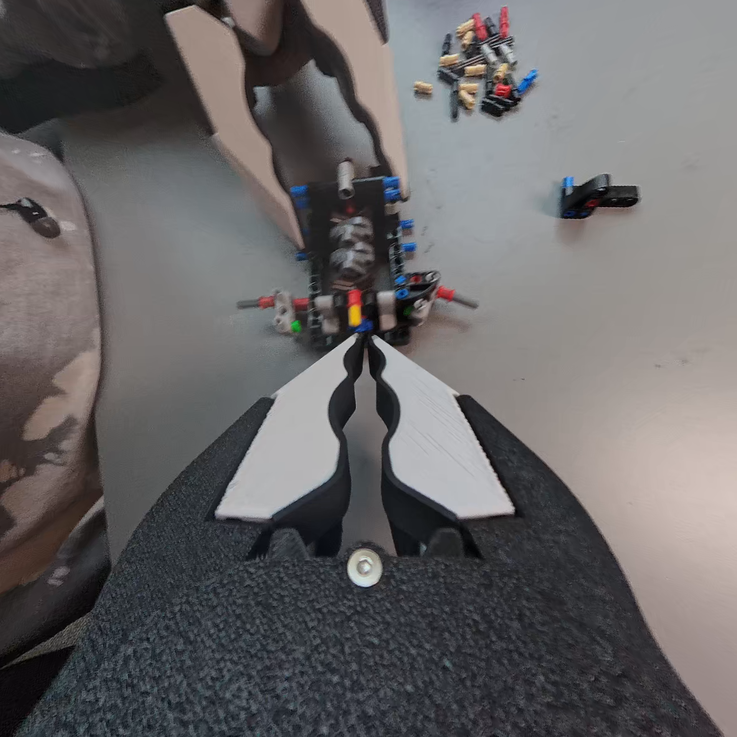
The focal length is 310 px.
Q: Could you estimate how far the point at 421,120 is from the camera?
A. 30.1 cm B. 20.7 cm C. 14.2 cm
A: B.
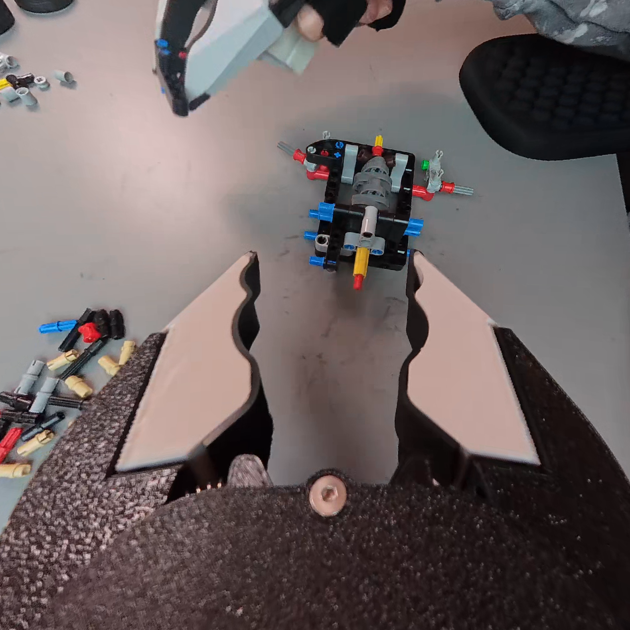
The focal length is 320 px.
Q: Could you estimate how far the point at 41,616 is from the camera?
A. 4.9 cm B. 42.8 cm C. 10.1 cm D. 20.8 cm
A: A.
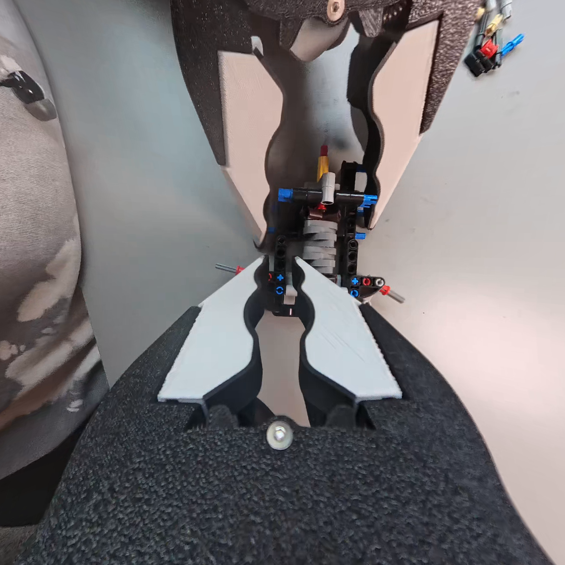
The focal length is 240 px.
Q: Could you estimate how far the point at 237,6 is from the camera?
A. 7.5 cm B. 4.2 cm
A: A.
